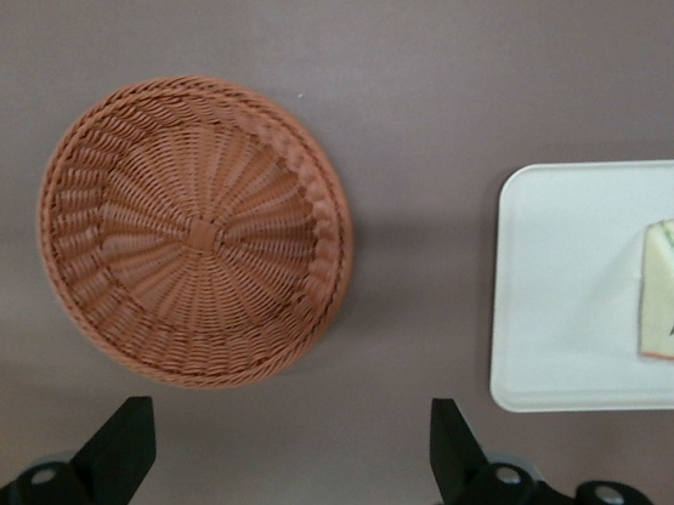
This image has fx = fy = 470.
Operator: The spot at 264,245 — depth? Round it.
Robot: 0.47 m
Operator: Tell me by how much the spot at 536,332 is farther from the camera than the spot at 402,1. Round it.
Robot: 0.07 m
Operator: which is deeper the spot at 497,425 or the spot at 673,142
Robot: the spot at 497,425
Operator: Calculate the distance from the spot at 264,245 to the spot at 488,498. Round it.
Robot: 0.39 m
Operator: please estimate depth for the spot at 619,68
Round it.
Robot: 0.44 m
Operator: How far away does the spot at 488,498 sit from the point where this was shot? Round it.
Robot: 0.10 m
